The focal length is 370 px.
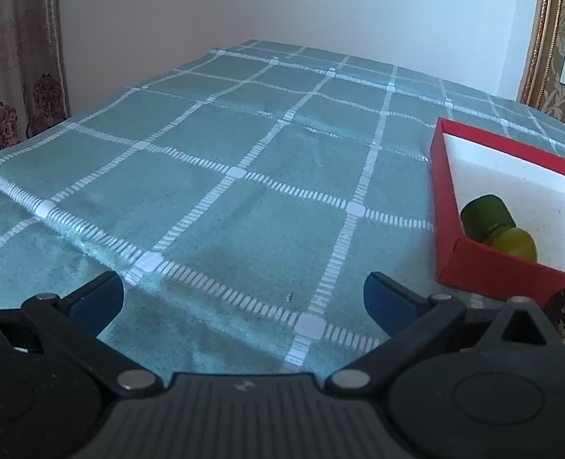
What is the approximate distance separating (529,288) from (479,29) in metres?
0.828

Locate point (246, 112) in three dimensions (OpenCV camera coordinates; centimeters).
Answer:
(-3.5, -11.6, 34.8)

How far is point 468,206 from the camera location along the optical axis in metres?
0.223

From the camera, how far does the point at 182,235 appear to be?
205 millimetres

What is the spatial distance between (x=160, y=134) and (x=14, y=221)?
0.502 feet

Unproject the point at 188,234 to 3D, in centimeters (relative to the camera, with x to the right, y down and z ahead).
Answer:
(-5.4, 0.3, 20.7)

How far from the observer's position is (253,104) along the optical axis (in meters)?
0.370

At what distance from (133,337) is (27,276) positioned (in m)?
0.074

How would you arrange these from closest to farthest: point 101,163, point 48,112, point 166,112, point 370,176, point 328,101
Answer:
point 101,163 → point 370,176 → point 166,112 → point 328,101 → point 48,112

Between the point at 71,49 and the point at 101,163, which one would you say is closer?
the point at 101,163

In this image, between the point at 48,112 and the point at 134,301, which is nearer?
the point at 134,301

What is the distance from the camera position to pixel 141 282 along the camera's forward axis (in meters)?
0.175

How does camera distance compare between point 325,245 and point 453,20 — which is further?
point 453,20

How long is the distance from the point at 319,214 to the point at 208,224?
7.2cm

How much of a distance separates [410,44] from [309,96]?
0.528 meters

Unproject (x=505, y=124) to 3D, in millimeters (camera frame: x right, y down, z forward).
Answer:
(334, -142, 449)

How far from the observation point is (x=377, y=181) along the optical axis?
28.1 centimetres

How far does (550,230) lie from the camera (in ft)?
0.813

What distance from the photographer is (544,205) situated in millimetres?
277

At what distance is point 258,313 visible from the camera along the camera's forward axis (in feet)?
0.563

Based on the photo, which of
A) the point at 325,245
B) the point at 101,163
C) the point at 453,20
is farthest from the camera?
the point at 453,20

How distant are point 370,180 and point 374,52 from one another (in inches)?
25.43

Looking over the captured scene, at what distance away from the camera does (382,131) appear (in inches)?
14.09
